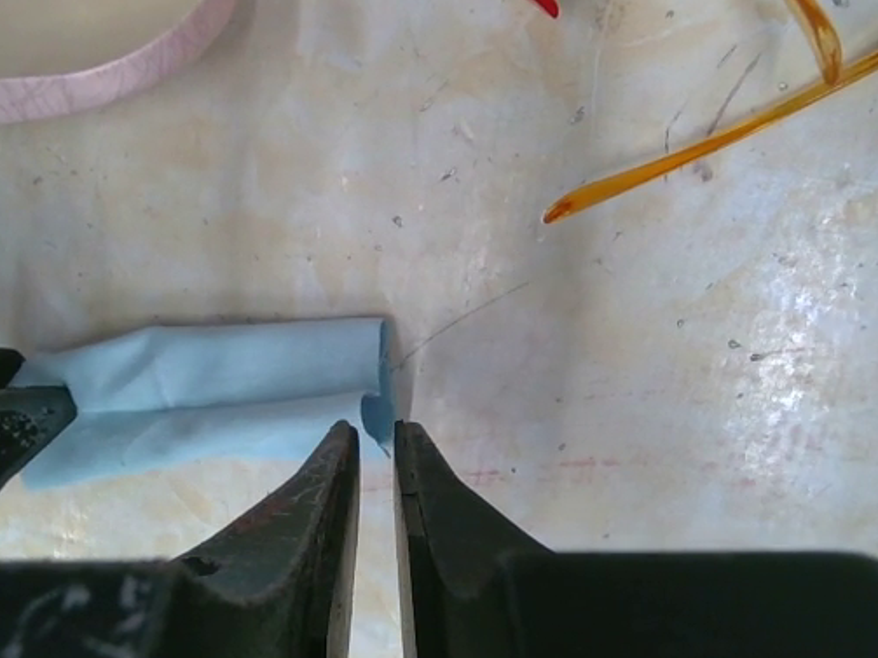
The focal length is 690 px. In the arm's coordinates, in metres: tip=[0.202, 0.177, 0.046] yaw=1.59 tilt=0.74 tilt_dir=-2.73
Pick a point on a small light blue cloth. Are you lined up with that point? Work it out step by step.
Small light blue cloth: pixel (164, 395)
Where the gripper would land if lowered straight down: (428, 388)
Error right in the picture: about -0.078 m
Error up in the picture: about -0.008 m
Picture right, in the arm's axes = (cos(yaw), sin(yaw)) = (cos(1.59), sin(1.59)) = (-0.019, 1.000)
Picture up, in the arm's axes = (-sin(yaw), cos(yaw)) = (-1.000, -0.019)
Move = error right * picture right + error up * picture up = -0.078 * (-0.019, 1.000) + (-0.008) * (-1.000, -0.019) = (0.009, -0.078) m
New position = tip + move = (0.202, 0.177) + (0.009, -0.078) = (0.211, 0.099) m
Length of the move = sqrt(0.009^2 + (-0.078)^2) = 0.079 m
Lined up (within 0.02 m)? 0.079 >= 0.02, so no
